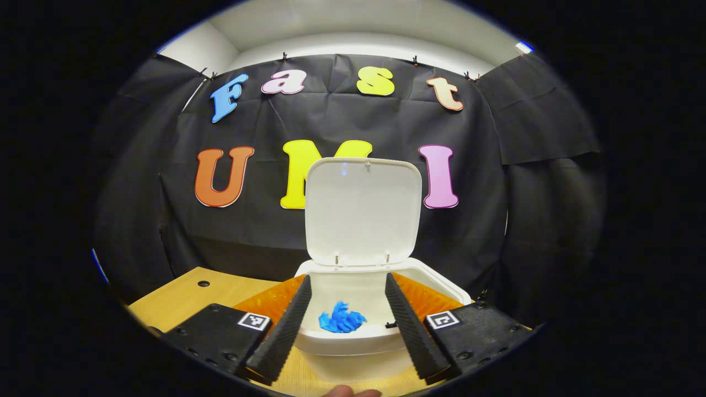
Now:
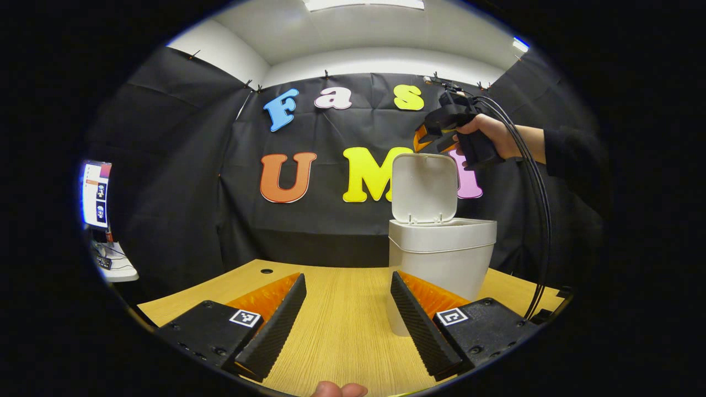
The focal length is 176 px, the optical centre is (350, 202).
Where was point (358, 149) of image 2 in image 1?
[301, 143]
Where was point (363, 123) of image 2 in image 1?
[313, 111]
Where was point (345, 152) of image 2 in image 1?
[286, 146]
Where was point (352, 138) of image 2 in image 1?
[297, 129]
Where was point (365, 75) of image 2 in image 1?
[329, 57]
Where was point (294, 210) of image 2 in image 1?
[227, 216]
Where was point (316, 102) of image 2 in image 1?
[264, 87]
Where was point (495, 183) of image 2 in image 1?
[473, 191]
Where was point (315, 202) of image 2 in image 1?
[250, 207]
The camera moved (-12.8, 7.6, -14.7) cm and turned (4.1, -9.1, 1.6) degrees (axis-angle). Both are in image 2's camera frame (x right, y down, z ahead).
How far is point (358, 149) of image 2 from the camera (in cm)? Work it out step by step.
Match in image 1: (301, 143)
Lens distortion: too large to triangulate
Depth by eye ≈ 78.7 cm
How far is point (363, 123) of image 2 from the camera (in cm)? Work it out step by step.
Match in image 1: (313, 111)
Lens distortion: too large to triangulate
Depth by eye ≈ 81.2 cm
